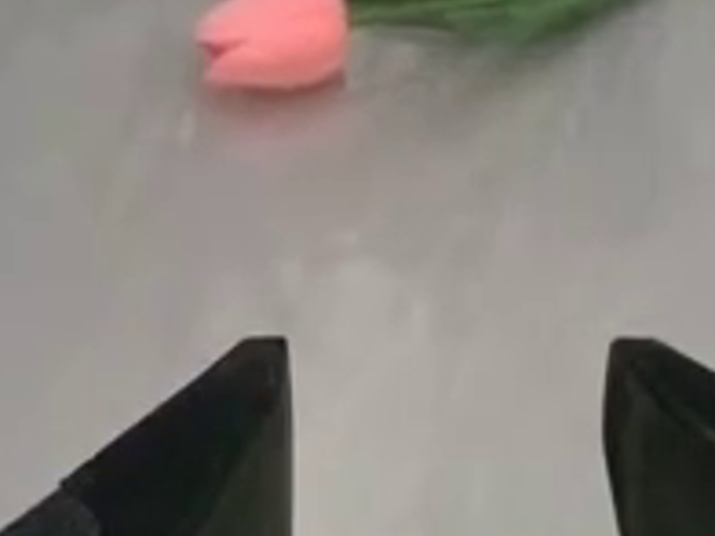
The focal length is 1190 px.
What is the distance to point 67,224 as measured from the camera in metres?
0.315

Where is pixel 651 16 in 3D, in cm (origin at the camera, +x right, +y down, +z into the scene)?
(9.5, -8.2, 37.9)

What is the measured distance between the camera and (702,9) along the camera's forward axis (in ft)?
1.255

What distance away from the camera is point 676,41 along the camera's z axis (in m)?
0.370

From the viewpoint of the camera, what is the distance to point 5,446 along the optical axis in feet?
0.878

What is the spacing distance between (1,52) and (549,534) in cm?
22.6

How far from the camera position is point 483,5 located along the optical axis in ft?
1.202

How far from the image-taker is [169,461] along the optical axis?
0.080 metres

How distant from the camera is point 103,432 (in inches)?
10.63

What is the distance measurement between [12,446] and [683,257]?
6.80 inches

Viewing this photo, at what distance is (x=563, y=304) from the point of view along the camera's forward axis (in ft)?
0.972

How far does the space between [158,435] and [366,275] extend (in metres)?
0.219

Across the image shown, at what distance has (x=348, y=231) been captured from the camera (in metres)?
0.314

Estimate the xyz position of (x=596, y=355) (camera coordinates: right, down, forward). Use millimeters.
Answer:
(57, 20, 286)

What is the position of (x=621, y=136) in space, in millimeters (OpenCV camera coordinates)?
(76, -38, 340)
